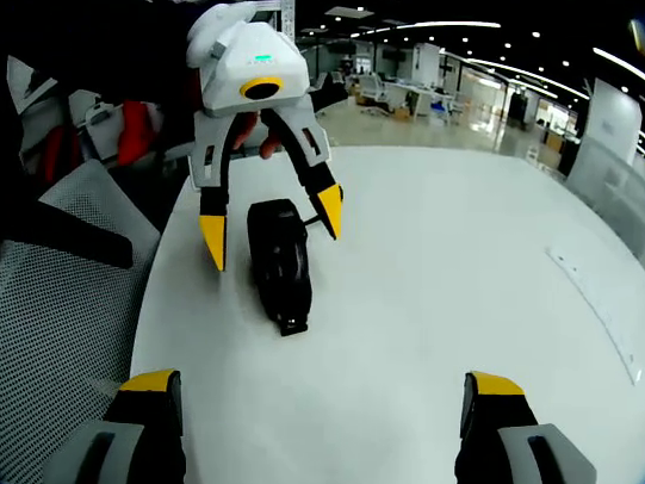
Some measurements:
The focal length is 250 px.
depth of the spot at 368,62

4.592 meters

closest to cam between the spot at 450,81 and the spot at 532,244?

The spot at 532,244

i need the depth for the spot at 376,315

0.221 meters

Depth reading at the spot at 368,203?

0.366 meters

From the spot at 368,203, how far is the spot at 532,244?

0.279 meters

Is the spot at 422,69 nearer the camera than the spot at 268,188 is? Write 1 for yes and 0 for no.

0

